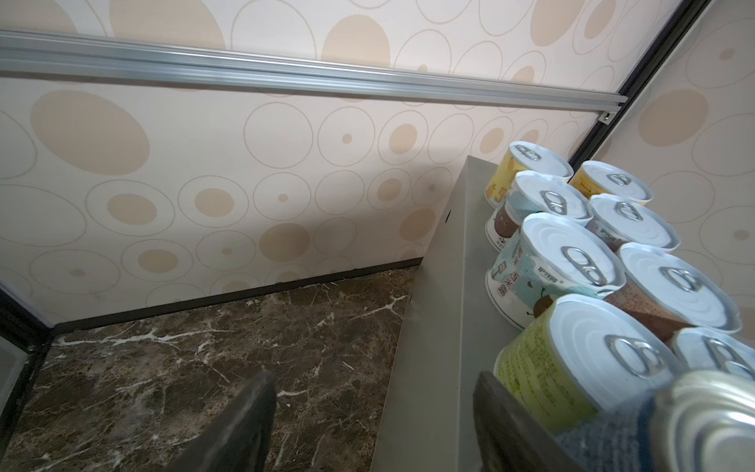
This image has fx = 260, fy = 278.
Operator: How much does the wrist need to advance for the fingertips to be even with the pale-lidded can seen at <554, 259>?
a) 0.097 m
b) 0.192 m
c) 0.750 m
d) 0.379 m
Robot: a
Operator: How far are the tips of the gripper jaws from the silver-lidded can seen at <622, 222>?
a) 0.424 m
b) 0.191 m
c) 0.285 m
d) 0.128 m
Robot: c
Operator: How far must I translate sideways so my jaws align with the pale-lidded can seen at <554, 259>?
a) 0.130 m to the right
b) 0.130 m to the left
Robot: a
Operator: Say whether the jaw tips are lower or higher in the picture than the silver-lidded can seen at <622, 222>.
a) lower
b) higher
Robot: a
